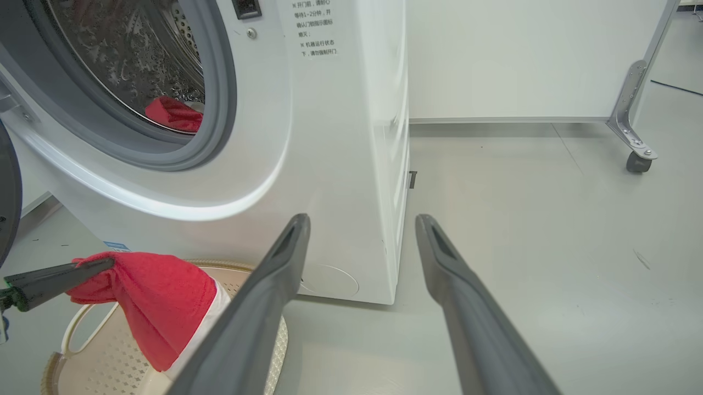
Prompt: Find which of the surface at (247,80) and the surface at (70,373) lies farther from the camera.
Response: surface at (70,373)

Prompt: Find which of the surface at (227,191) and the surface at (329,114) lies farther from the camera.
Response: surface at (227,191)

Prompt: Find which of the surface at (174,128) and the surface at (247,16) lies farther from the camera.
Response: surface at (174,128)

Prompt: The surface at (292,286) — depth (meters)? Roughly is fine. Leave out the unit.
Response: 0.09

